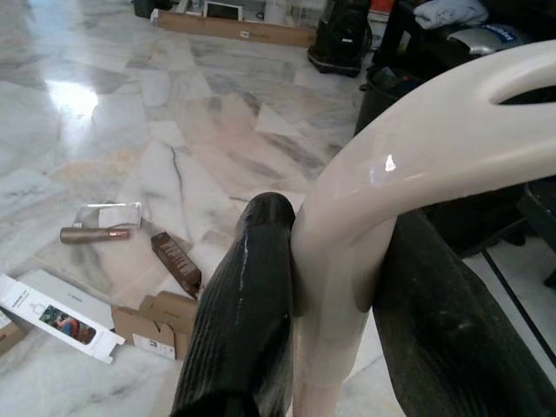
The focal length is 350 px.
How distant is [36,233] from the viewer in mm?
883

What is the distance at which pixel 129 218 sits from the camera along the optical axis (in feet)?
3.12

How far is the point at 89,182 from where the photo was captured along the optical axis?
1033 millimetres

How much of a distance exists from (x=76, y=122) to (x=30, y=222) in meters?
0.47

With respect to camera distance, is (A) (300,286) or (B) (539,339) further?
(B) (539,339)

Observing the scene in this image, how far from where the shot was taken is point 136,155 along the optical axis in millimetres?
1152

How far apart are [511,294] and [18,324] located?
40.96 inches

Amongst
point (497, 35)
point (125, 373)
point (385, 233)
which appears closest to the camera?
point (385, 233)

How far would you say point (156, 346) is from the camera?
692 mm

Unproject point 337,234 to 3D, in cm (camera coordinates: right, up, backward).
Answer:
(1.1, -0.6, -6.3)

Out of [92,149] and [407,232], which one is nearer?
[407,232]

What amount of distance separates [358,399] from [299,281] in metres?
0.77

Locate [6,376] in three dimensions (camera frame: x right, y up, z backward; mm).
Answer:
(-507, -323, -650)

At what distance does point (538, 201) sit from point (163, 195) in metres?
0.91

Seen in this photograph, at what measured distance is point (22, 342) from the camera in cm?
69.3

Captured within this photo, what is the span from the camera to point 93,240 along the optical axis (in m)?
0.88

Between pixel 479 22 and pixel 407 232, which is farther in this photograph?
pixel 479 22

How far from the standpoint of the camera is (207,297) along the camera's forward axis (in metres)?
0.06

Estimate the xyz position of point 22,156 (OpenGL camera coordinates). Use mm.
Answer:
(-787, 141, -1066)

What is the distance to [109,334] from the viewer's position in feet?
2.35

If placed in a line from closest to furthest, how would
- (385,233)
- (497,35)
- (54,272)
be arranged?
(385,233)
(54,272)
(497,35)

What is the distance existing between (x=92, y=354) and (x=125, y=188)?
0.51 metres

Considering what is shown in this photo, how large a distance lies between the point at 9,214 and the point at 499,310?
1130 mm
